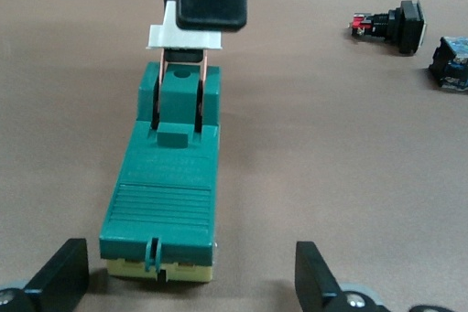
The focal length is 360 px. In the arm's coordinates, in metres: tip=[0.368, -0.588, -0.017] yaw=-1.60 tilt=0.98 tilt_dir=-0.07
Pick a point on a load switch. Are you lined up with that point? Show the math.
Load switch: at (164, 197)
Going straight down, the gripper lands at: (192, 261)
Offset right in the image ≈ -0.011 m
Offset up in the image ≈ 0.007 m
Image right, in the arm's axes = (cos(yaw), sin(yaw)) = (cos(-1.60), sin(-1.60)) = (-0.029, -1.000)
Image up, in the arm's axes = (-sin(yaw), cos(yaw)) = (1.000, -0.029)
Move = offset right × image right + offset up × image up = -0.011 × (-0.029, -1.000) + 0.007 × (1.000, -0.029) = (0.007, 0.011) m
New position = tip + move = (0.368, -0.588) + (0.007, 0.011) = (0.375, -0.577) m
Distance to move = √(0.007² + 0.011²) = 0.013 m
Lined up (within 0.02 m)? 0.013 < 0.02, so yes
